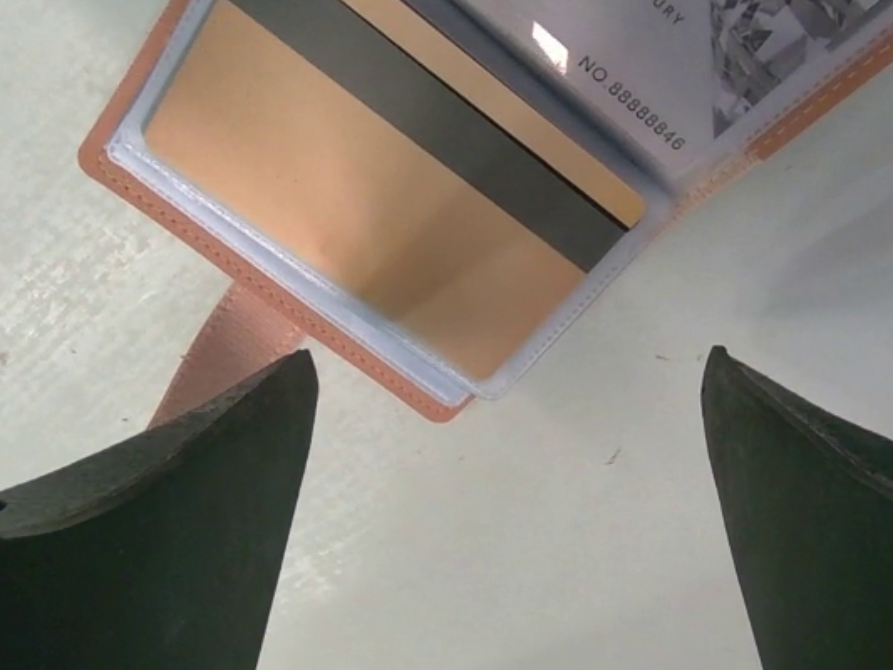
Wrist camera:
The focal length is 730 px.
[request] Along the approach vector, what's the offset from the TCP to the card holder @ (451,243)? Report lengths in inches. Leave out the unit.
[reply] 0.7
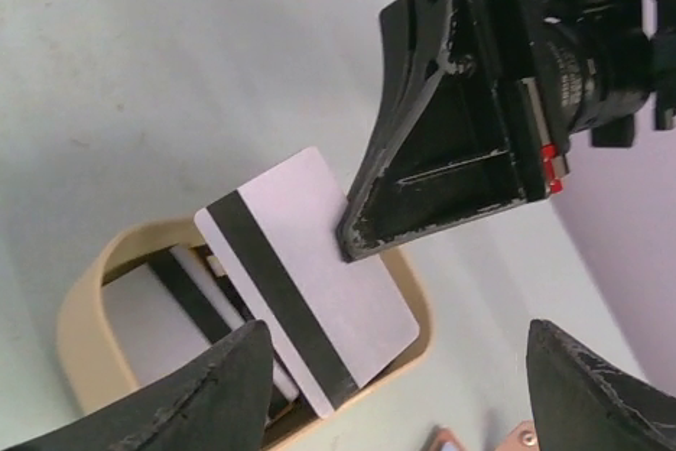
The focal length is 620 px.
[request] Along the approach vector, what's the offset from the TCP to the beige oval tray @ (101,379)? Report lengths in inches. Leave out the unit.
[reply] 0.9
